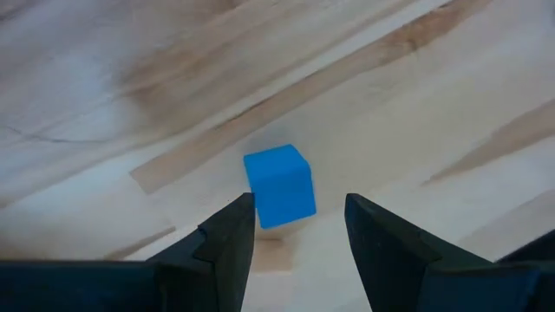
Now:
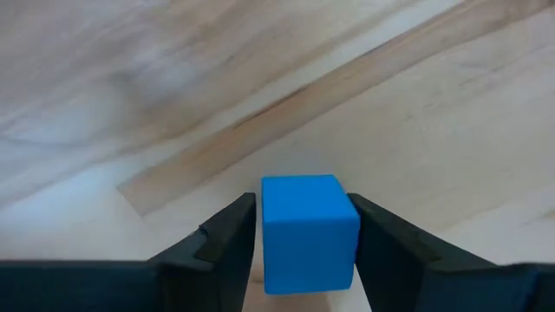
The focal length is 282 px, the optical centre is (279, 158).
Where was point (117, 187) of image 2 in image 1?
[130, 173]
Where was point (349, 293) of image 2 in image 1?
[301, 243]
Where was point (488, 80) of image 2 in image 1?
[383, 94]
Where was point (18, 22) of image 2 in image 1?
[62, 57]
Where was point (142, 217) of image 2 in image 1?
[148, 194]
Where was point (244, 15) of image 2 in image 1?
[225, 53]
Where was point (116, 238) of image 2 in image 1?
[127, 212]
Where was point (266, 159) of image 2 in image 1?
[240, 148]
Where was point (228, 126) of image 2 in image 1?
[213, 126]
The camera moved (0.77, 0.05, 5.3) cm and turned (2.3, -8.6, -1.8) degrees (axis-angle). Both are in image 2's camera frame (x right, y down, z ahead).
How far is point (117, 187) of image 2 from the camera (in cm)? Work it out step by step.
Same point in image 1: (130, 173)
Lens distortion: small
Corrected for the turn = (130, 173) rotated by (-2.3, 8.6, 1.8) degrees = (180, 179)
Shift in x = 180 - 117 = 63 px
Pixels from centre = 180 - 279 = -99 px
Depth = (focal length * move right - pixels from centre * move ahead) / shift = (282 * 0.77 - (-99) * 5.3) / 63 = (217.14 - (-524.7)) / 63 = 741.84 / 63 = 11.8 cm
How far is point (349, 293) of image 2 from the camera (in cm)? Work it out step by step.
Same point in image 1: (301, 243)
Lens distortion: small
Corrected for the turn = (301, 243) rotated by (-2.3, 8.6, 1.8) degrees = (342, 259)
Shift in y = 259 - 293 = -34 px
Pixels from centre = 259 - 158 = 101 px
Depth = (focal length * move down - pixels from centre * move ahead) / shift = (282 * 0.05 - 101 * 5.3) / (-34) = (14.1 - 535.3) / (-34) = -521.2 / (-34) = 15.3 cm
